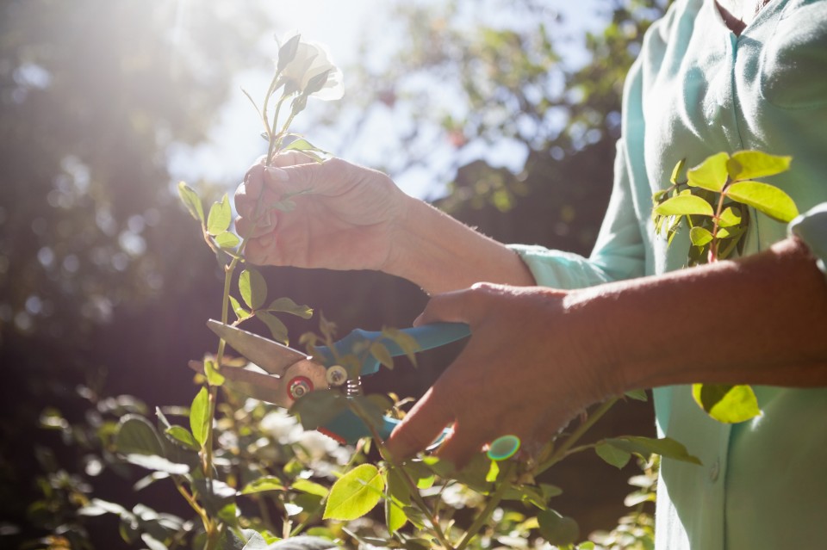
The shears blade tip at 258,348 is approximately 0.02 m in width.
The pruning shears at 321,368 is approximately 0.05 m in width.
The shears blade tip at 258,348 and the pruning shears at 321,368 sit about 0.04 m from each other.
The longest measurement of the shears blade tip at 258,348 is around 0.07 m.
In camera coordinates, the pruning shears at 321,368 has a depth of 0.71 m.
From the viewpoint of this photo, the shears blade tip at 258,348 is 0.72 m away.
